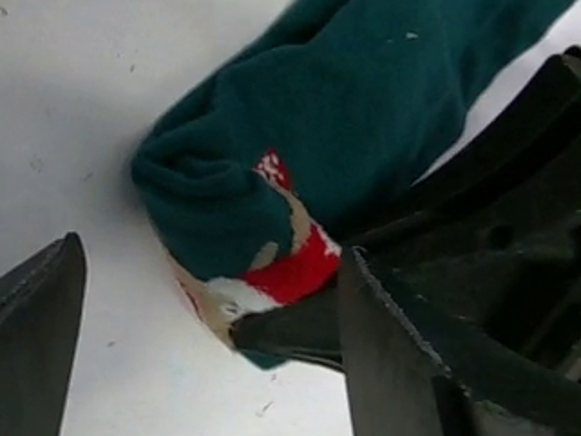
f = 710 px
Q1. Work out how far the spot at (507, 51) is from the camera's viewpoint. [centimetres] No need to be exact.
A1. 26

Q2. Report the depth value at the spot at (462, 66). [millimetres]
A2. 251

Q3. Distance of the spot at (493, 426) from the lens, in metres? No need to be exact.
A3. 0.06

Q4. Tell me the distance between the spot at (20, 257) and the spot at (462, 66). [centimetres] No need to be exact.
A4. 16

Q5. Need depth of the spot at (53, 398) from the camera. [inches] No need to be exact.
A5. 5

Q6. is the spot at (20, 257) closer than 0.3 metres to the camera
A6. yes

